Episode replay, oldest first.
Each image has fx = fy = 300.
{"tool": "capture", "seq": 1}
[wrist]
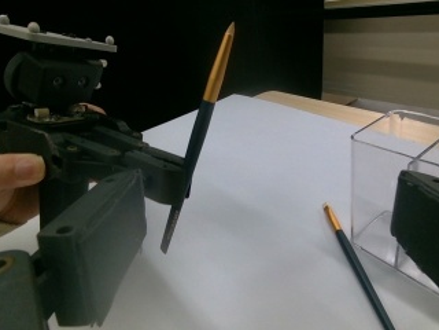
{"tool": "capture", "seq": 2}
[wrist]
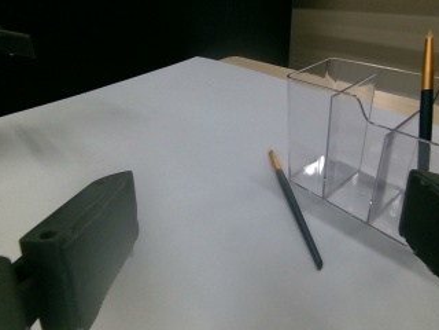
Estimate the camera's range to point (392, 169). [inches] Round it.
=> 7
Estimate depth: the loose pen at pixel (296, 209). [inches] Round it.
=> 10
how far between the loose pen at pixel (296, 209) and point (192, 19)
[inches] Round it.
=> 36
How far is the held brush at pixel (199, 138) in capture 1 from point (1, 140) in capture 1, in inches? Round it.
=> 5
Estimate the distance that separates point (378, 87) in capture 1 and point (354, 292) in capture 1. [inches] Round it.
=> 61
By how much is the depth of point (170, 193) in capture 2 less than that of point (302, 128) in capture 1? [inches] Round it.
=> 6
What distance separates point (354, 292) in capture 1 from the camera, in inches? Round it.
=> 8
